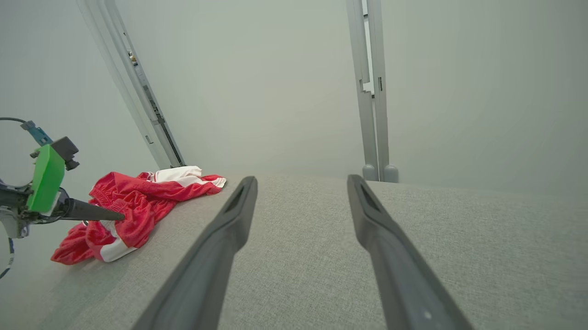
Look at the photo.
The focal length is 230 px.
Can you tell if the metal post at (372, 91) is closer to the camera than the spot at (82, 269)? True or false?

false

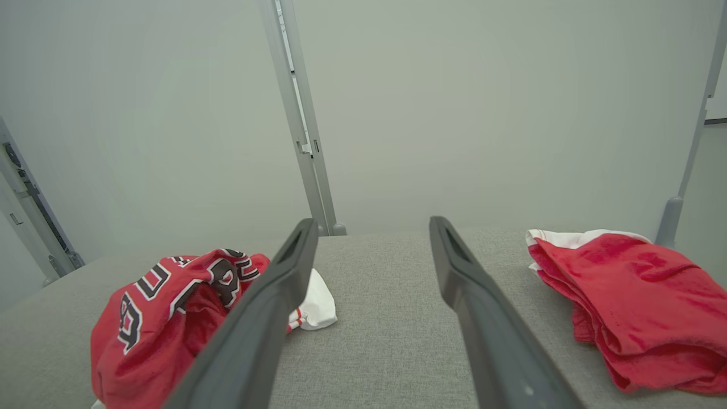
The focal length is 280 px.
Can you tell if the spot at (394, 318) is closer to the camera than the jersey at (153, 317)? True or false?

false

